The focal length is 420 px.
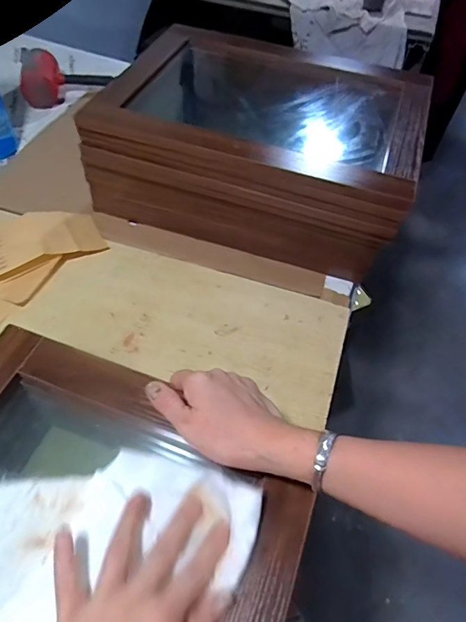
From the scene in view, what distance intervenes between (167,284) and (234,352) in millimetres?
150

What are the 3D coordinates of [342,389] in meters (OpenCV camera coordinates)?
(0.417, 0.298, 1.619)

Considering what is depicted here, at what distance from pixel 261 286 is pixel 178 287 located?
0.410 feet

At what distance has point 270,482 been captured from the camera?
0.359 m

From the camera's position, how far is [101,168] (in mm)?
660

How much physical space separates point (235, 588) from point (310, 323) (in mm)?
366

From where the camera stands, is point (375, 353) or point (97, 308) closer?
point (97, 308)

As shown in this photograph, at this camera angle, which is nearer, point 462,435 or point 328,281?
point 328,281

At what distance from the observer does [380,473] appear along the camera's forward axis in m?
0.296

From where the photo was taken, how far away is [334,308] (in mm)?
623

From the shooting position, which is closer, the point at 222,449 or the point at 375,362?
the point at 222,449

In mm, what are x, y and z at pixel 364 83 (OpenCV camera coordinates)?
(217, -374, 698)

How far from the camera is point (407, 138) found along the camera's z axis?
0.596 m

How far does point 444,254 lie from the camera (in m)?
1.903

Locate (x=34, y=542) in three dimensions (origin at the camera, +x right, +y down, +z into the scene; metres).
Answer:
(-0.155, 0.181, 0.332)

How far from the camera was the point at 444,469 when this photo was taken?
0.926ft

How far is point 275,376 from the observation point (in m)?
0.560

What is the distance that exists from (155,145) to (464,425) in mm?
1544

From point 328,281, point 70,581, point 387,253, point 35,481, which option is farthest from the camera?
point 387,253

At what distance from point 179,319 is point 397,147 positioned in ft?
1.256

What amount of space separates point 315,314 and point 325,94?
0.374 m

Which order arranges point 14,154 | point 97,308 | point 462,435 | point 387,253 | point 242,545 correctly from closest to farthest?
point 242,545 < point 97,308 < point 14,154 < point 462,435 < point 387,253

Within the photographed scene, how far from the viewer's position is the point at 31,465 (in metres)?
0.370
